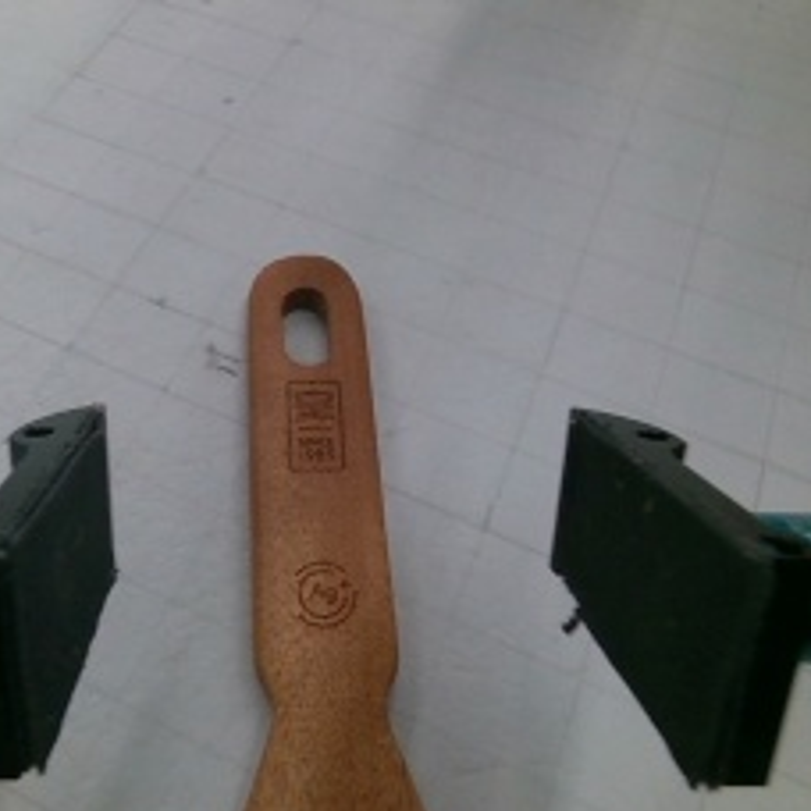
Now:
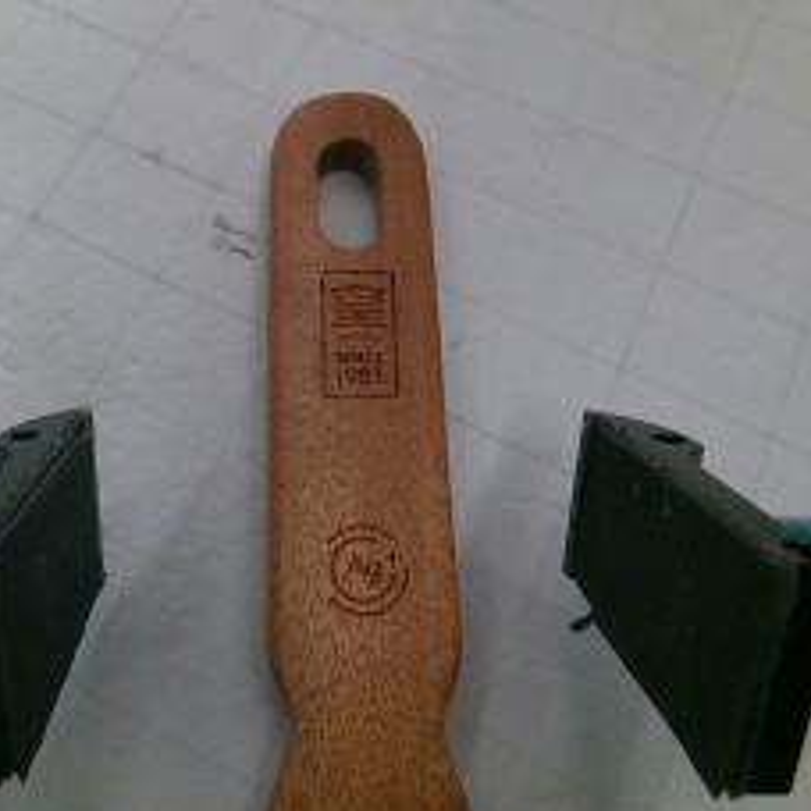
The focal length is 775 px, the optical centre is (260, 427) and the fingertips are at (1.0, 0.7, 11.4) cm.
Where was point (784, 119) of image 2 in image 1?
[625, 268]
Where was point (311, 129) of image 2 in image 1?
[277, 281]
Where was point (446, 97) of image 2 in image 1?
[376, 257]
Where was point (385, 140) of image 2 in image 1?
[331, 288]
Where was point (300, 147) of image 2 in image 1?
[269, 294]
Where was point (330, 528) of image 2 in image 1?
[298, 564]
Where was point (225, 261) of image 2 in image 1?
[215, 377]
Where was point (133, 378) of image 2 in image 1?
[146, 464]
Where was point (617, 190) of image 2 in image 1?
[505, 320]
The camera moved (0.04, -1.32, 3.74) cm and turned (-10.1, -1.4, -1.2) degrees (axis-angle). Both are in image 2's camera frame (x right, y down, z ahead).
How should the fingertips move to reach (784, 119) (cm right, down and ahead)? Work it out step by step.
In image 1: (625, 268)
Lens distortion: small
Without the rotation = (625, 268) rotated by (10.1, 1.4, 1.2) degrees = (674, 124)
Parallax in x = 674 − 784 = -110 px
Pixels from centre = 674 − 260 = 414 px
Depth = (focal length × move right − pixels from centre × move ahead) ÷ parallax = (775 × 0.04 − 414 × 3.74) ÷ (-110) = (31 − 1548.36) ÷ (-110) = -1517.36 ÷ (-110) = 13.8 cm
Right of the camera = (x − centre x) × depth ÷ focal length = (784 − 260) × 13.8 ÷ 775 = 9.3 cm
Down from the camera = (y − centre y) × depth ÷ focal length = (119 − 427) × 13.8 ÷ 775 = -5.5 cm
From the fingertips = (right, down, depth) − fingertips = (9.3, -5.5, 13.8) − (1.0, 0.7, 11.4) = (8.3, -6.2, 2.4) cm
Is that point where the fingertips would close? no
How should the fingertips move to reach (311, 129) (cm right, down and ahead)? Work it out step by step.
In image 1: (277, 281)
Lens distortion: small
Without the rotation = (277, 281) rotated by (10.1, 1.4, 1.2) degrees = (302, 134)
Parallax in x = 302 − 311 = -9 px, too small to triangulate
Depth ≈ 12.3 cm
Right of the camera = (x − centre x) × depth ÷ focal length = (311 − 260) × 12.3 ÷ 775 = 0.8 cm
Down from the camera = (y − centre y) × depth ÷ focal length = (129 − 427) × 12.3 ÷ 775 = -4.7 cm
From the fingertips = (right, down, depth) − fingertips = (0.8, -4.7, 12.3) − (1.0, 0.7, 11.4) = (-0.2, -5.4, 0.9) cm
Is that point where the fingertips would close? no
